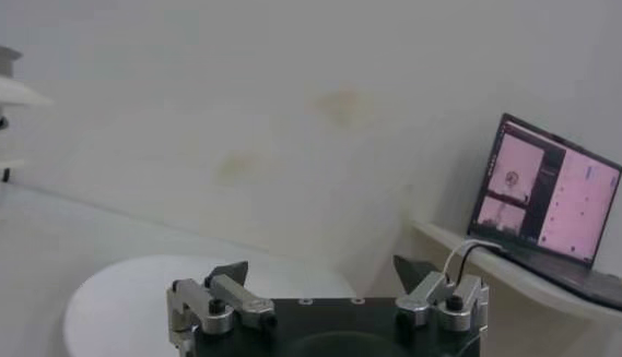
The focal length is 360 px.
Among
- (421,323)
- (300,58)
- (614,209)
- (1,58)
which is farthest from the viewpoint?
(614,209)

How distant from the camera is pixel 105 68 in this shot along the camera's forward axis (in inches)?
23.91

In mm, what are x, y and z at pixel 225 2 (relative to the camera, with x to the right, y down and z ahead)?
(-151, -311, 635)

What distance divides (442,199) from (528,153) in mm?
193

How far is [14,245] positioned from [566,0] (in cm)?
109.7

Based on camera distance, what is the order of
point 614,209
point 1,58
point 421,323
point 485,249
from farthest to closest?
point 614,209, point 485,249, point 1,58, point 421,323

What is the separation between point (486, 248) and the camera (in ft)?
2.004

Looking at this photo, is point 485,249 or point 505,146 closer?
point 485,249

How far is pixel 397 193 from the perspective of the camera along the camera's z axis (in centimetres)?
77.1

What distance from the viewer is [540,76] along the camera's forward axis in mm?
810

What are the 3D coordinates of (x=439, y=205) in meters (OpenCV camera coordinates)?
(0.286, 0.061, 0.802)

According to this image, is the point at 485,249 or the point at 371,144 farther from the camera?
the point at 371,144

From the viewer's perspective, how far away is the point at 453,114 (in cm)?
77.3

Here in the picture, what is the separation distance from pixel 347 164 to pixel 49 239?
1.667 feet

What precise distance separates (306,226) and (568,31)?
28.66 inches

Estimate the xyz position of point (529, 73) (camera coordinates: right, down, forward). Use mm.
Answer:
(485, -233, 802)

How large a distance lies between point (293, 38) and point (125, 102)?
32.1cm

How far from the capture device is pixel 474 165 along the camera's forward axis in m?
0.808

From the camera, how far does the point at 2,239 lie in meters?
0.430

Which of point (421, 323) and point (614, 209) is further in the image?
point (614, 209)

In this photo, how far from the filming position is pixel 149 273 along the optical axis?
43.3 cm

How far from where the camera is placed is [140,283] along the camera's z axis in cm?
41.3

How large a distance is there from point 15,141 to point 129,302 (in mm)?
417
